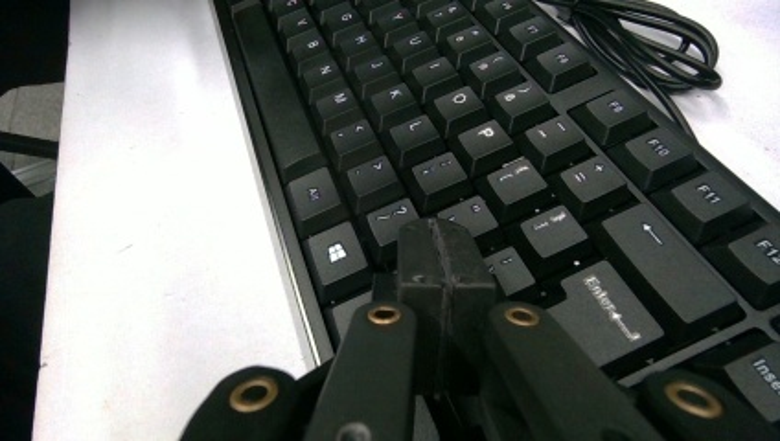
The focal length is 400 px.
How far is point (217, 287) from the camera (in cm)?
13.7
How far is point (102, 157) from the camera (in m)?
0.183
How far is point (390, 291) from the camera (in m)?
0.080
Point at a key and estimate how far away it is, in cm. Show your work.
Location: (479, 138)
Edges: (462, 161), (506, 134)
Span in the image = sqrt((506 - 462)^2 + (161 - 134)^2) = 52 px
Physical span: about 1.7 cm
Depth = focal length * physical span / span in the image = 400 * 1.7 / 52 = 13.1 cm
